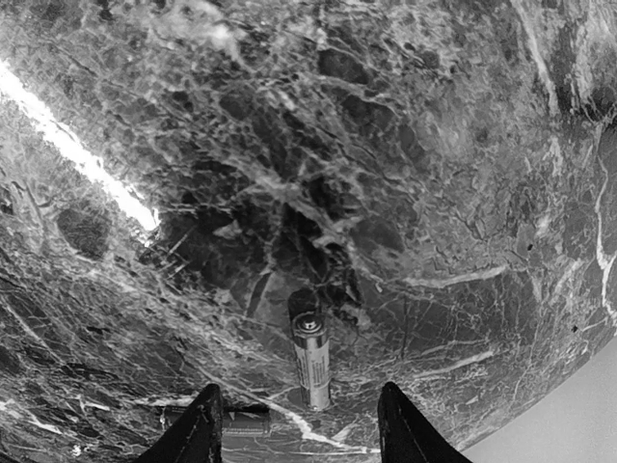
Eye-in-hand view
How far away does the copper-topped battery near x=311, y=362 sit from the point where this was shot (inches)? approx. 3.6 inches
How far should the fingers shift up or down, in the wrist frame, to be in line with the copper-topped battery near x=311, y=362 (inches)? up 0.5 inches
